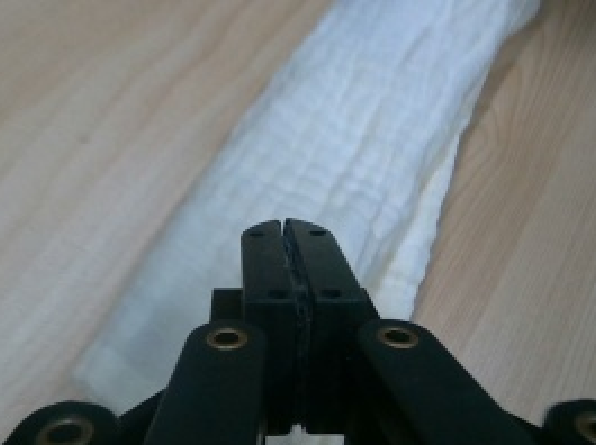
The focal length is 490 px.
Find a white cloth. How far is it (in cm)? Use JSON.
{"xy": [336, 160], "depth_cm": 16.9}
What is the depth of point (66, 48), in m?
0.196
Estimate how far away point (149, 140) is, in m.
0.182
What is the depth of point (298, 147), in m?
0.178
